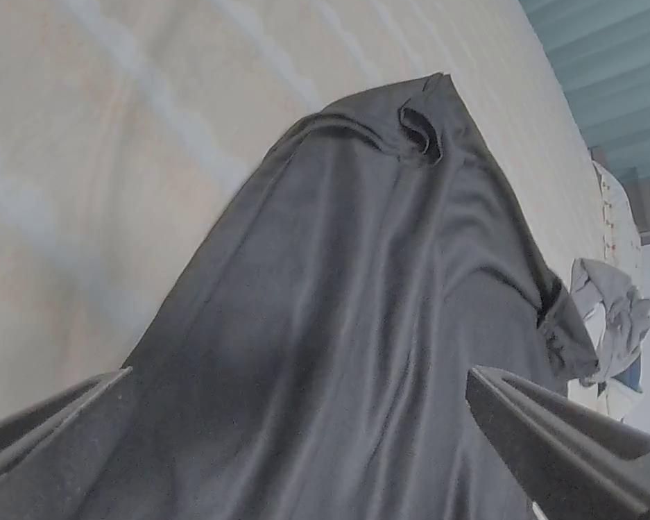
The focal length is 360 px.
Where along the depth axis is the surface at (227, 334), counting from the camera? 14.8 cm
Where along the depth axis is the surface at (19, 178), counting from the camera? 9.9 cm
Where along the depth axis is the surface at (200, 504), counting from the camera? 13.2 cm
Where along the depth axis is the surface at (424, 6), counting from the camera? 33.2 cm
Where along the depth axis is the surface at (429, 383), counting from the camera? 22.7 cm
Where along the depth axis is the surface at (88, 81), counting from the camera? 11.5 cm
